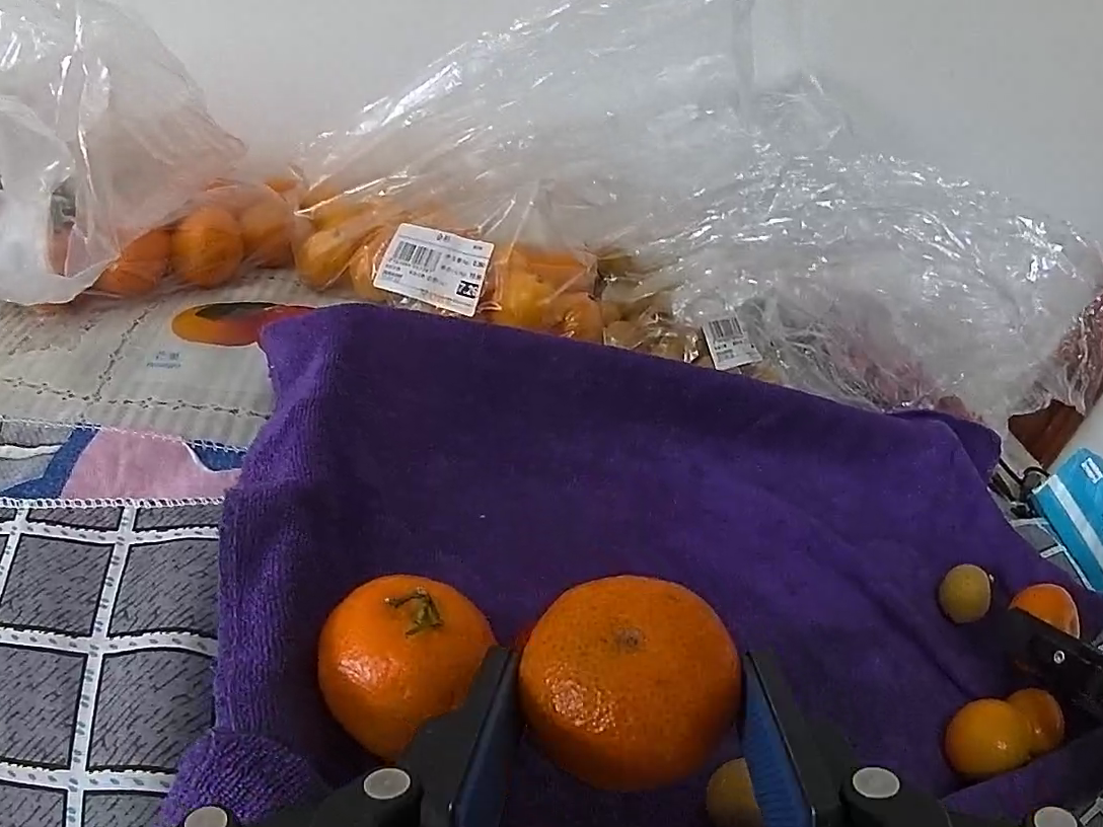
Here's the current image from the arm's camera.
Prompt: If the large round orange at <631, 669> rolls and bumps the small yellowish round fruit at <963, 591>, does the small yellowish round fruit at <963, 591> get pushed left or right as the camera sees it?
A. left
B. right
Response: B. right

Prompt: To put the small yellowish round fruit at <963, 591> on the opposite side of the large round orange at <631, 669> in the camera's view, should it be moved left or right?
A. right
B. left
Response: B. left

Prompt: If the large round orange at <631, 669> were picked up and set down right beside the small yellowish round fruit at <963, 591>, would it have moved mostly away from the camera or toward the camera?
A. toward the camera
B. away from the camera
Response: B. away from the camera

